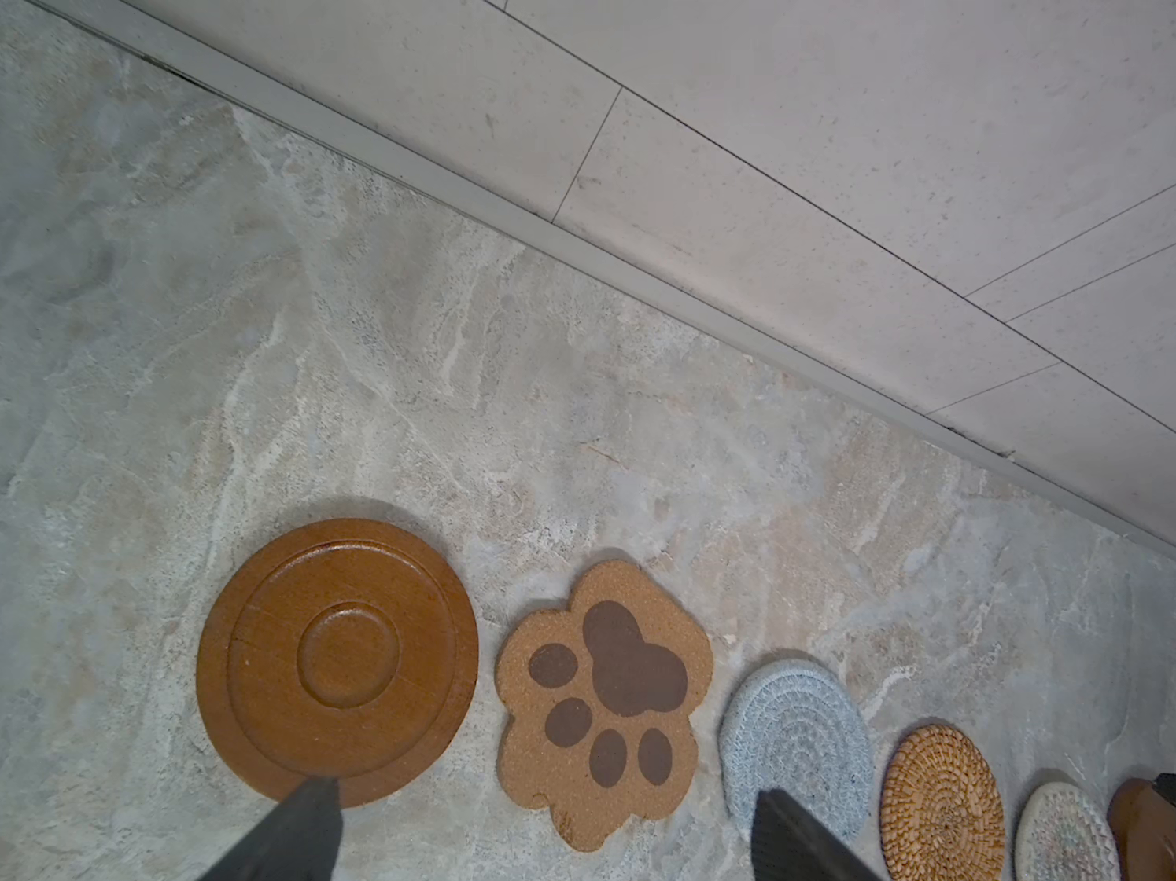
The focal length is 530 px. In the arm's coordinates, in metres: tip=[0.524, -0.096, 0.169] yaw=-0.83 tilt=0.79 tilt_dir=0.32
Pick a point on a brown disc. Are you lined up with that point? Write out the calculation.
Brown disc: pixel (339, 643)
Where the gripper would land if it went straight down: (424, 698)
Offset right in the image ≈ -0.036 m
Offset up in the image ≈ 0.022 m
Image right, in the arm's axes = (cos(yaw), sin(yaw)) = (cos(-0.83), sin(-0.83)) = (0.675, -0.738)
Image up, in the arm's axes = (-sin(yaw), cos(yaw)) = (0.738, 0.675)
Move = offset right * image right + offset up * image up = -0.036 * (0.675, -0.738) + 0.022 * (0.738, 0.675) = (-0.008, 0.041) m
New position = tip + move = (0.524, -0.096) + (-0.008, 0.041) = (0.516, -0.055) m
Distance to move = sqrt((-0.008)^2 + 0.041^2) = 0.042 m
Lined up (within 0.02 m)? 0.042 >= 0.02, so no
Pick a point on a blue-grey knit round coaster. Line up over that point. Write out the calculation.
Blue-grey knit round coaster: pixel (795, 744)
Where the gripper would land if it went straight down: (424, 698)
Offset right in the image ≈ 0.208 m
Offset up in the image ≈ -0.033 m
Image right, in the arm's axes = (cos(yaw), sin(yaw)) = (cos(-0.83), sin(-0.83)) = (0.675, -0.738)
Image up, in the arm's axes = (-sin(yaw), cos(yaw)) = (0.738, 0.675)
Move = offset right * image right + offset up * image up = 0.208 * (0.675, -0.738) + (-0.033) * (0.738, 0.675) = (0.116, -0.176) m
New position = tip + move = (0.524, -0.096) + (0.116, -0.176) = (0.640, -0.272) m
Distance to move = sqrt(0.116^2 + (-0.176)^2) = 0.211 m
Lined up already (within 0.02 m)? 0.211 >= 0.02, so no
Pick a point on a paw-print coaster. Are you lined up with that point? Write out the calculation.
Paw-print coaster: pixel (606, 669)
Where the gripper would land if it went straight down: (424, 698)
Offset right in the image ≈ 0.089 m
Offset up in the image ≈ 0.008 m
Image right, in the arm's axes = (cos(yaw), sin(yaw)) = (cos(-0.83), sin(-0.83)) = (0.675, -0.738)
Image up, in the arm's axes = (-sin(yaw), cos(yaw)) = (0.738, 0.675)
Move = offset right * image right + offset up * image up = 0.089 * (0.675, -0.738) + 0.008 * (0.738, 0.675) = (0.066, -0.060) m
New position = tip + move = (0.524, -0.096) + (0.066, -0.060) = (0.590, -0.156) m
Distance to move = sqrt(0.066^2 + (-0.060)^2) = 0.089 m
Lined up (within 0.02 m)? 0.089 >= 0.02, so no
